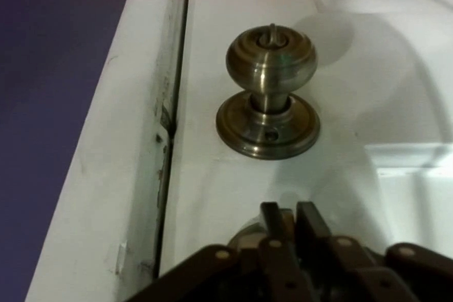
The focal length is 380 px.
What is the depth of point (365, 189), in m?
0.22
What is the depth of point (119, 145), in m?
0.21
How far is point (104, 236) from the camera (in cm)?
17.5
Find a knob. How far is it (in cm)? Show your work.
Position in the image: (266, 119)
Opposite edges: (267, 26), (267, 158)
Size in the image = 158 − 26 = 132 px
Real size ≈ 7.7 cm
Depth = focal length × real size / size in the image = 380 × 7.7 / 132 = 22.2 cm
